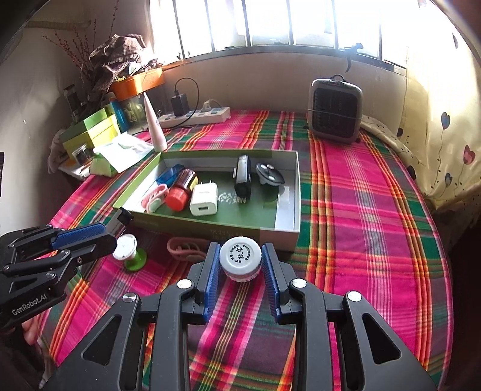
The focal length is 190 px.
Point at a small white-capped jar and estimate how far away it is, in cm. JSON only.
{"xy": [240, 262], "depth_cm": 10.9}
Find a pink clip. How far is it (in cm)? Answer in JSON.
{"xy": [183, 250], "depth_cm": 18.8}
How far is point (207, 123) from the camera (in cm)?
49.4
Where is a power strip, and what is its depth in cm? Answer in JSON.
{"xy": [195, 115], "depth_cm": 49.5}
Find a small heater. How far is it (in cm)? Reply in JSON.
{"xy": [335, 110], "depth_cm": 30.7}
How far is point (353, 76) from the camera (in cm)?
37.1
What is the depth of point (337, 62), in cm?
36.7
